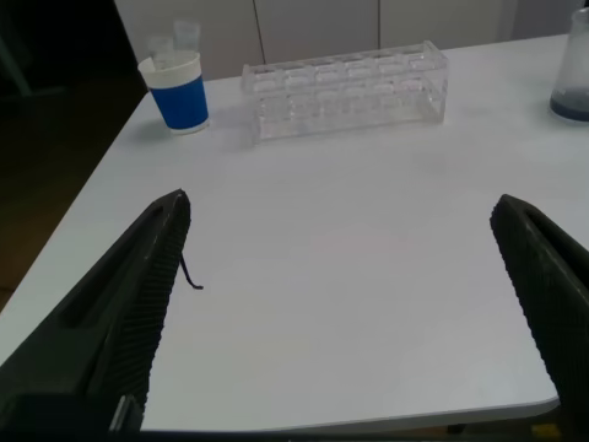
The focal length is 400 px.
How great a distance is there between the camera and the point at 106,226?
0.41m

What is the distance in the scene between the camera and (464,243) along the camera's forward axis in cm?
32.9

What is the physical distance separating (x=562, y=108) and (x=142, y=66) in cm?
50.9

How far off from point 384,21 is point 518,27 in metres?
0.43

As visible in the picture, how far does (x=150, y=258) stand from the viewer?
0.09 m

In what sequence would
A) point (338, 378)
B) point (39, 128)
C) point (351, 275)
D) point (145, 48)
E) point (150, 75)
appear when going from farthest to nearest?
point (39, 128) > point (145, 48) > point (150, 75) > point (351, 275) > point (338, 378)

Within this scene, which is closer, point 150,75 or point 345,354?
point 345,354

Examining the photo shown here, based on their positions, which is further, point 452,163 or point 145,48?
point 145,48

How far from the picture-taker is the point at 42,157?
2.25 meters

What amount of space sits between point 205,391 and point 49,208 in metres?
1.93

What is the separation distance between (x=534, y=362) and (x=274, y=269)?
19.7 cm

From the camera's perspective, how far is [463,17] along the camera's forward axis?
1.11 metres

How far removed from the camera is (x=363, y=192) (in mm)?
396

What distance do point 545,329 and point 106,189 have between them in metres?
0.47

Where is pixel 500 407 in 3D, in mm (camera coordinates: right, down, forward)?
(122, 110, 231)

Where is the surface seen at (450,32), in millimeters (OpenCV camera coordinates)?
(463, -557, 1153)

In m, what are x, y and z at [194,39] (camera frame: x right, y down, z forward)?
(-0.121, -0.219, 0.480)

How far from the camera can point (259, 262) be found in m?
0.34

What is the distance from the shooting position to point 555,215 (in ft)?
1.11

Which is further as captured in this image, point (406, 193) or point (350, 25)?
point (350, 25)

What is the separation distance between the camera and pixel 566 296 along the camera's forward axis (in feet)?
0.27

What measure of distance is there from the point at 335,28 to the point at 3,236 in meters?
1.63

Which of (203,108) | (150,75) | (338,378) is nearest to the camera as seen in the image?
(338,378)
